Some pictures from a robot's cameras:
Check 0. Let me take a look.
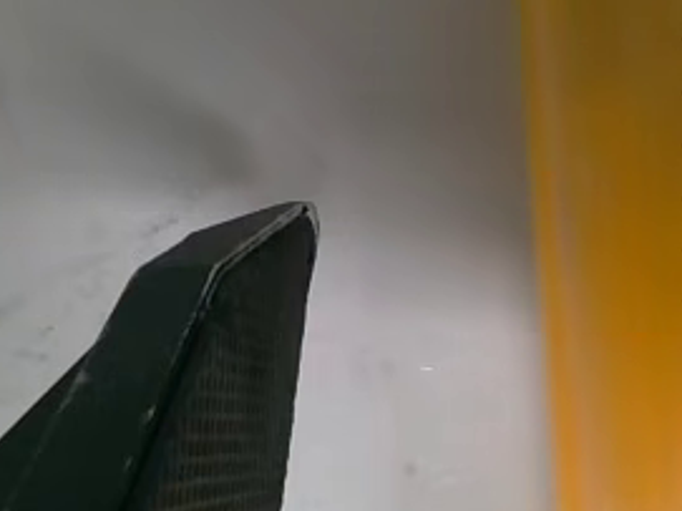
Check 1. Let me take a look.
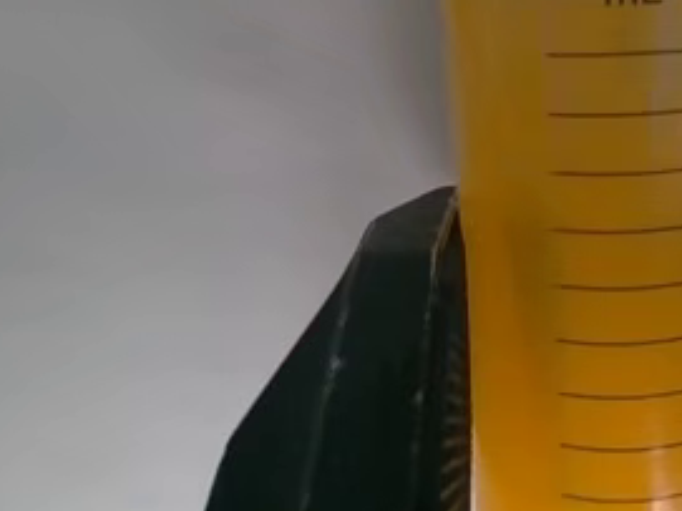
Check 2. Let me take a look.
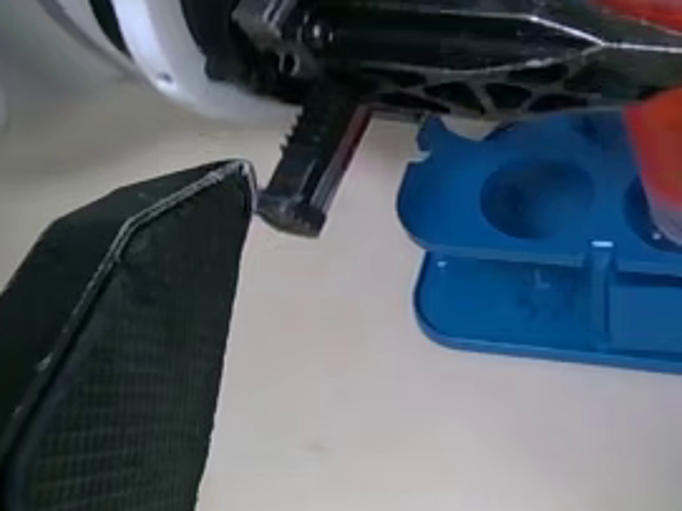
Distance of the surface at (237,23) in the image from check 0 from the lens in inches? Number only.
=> 4.1
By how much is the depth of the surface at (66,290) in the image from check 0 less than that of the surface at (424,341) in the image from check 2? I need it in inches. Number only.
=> 6.0
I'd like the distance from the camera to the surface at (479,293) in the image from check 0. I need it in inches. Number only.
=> 4.4
